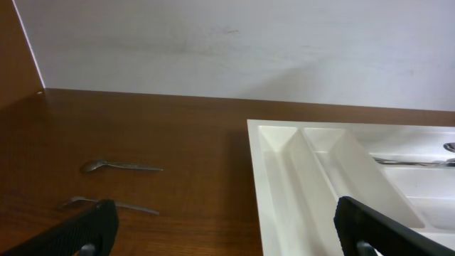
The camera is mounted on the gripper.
[request] Which side, right or left, should the arm veer to avoid clipping the thin metal utensil near [75, 199]?
[reply] right
[request] If the metal spoon near [92, 164] were pushed to the left in the image, would it end up nearer the photo's centre?
[reply] no
